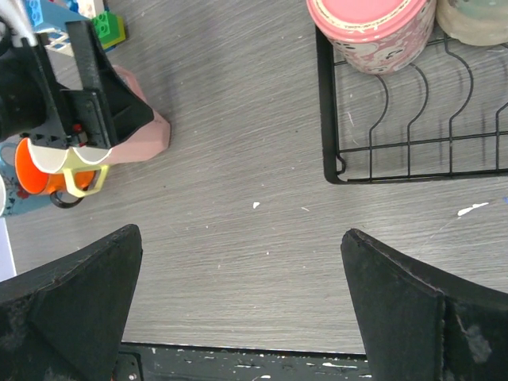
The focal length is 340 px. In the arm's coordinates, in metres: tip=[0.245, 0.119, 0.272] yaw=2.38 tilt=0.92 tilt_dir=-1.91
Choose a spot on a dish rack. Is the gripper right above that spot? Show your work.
Dish rack: at (477, 114)
Going straight down, the gripper lands at: (357, 198)
Offset right in the image ~ 0.109 m
Offset up in the image ~ 0.082 m
Image right, in the arm's axes = (cos(yaw), sin(yaw)) = (cos(2.38), sin(2.38)) = (-0.724, 0.690)
Image up, in the arm's axes = (-sin(yaw), cos(yaw)) = (-0.690, -0.724)
Move = offset right * image right + offset up * image up = 0.109 * (-0.724, 0.690) + 0.082 * (-0.690, -0.724) = (-0.135, 0.016) m
Goal = tip + move = (0.245, 0.119) + (-0.135, 0.016) = (0.110, 0.135) m
Distance to move = sqrt((-0.135)**2 + 0.016**2) = 0.136 m
Lined up (within 0.02 m)? 0.136 >= 0.02, so no
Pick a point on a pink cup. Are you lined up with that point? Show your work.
Pink cup: at (379, 31)
Going straight down, the gripper lands at: (357, 198)
Offset right in the image ~ 0.040 m
Offset up in the image ~ 0.121 m
Image right, in the arm's axes = (cos(yaw), sin(yaw)) = (cos(2.38), sin(2.38)) = (-0.724, 0.690)
Image up, in the arm's axes = (-sin(yaw), cos(yaw)) = (-0.690, -0.724)
Move = offset right * image right + offset up * image up = 0.040 * (-0.724, 0.690) + 0.121 * (-0.690, -0.724) = (-0.112, -0.060) m
Goal = tip + move = (0.245, 0.119) + (-0.112, -0.060) = (0.133, 0.059) m
Distance to move = sqrt((-0.112)**2 + (-0.060)**2) = 0.127 m
Lined up (within 0.02 m)? 0.127 >= 0.02, so no
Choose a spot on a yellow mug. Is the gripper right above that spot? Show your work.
Yellow mug: at (54, 160)
Going straight down, the gripper lands at: (357, 198)
Offset right in the image ~ -0.366 m
Offset up in the image ~ 0.046 m
Image right, in the arm's axes = (cos(yaw), sin(yaw)) = (cos(2.38), sin(2.38)) = (-0.724, 0.690)
Image up, in the arm's axes = (-sin(yaw), cos(yaw)) = (-0.690, -0.724)
Move = offset right * image right + offset up * image up = -0.366 * (-0.724, 0.690) + 0.046 * (-0.690, -0.724) = (0.233, -0.286) m
Goal = tip + move = (0.245, 0.119) + (0.233, -0.286) = (0.478, -0.167) m
Distance to move = sqrt(0.233**2 + (-0.286)**2) = 0.369 m
Lined up (within 0.02 m)? 0.369 >= 0.02, so no
